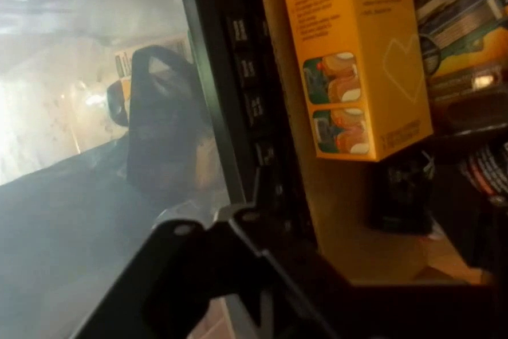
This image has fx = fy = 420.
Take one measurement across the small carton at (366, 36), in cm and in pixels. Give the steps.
Real span ≈ 6.0 cm
Endpoints: (295, 47), (415, 30)
Span in the image = √((415 − 295)² + (47 − 30)²) = 121 px
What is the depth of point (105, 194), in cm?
39.3
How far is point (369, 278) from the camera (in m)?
0.24
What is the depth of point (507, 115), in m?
0.19
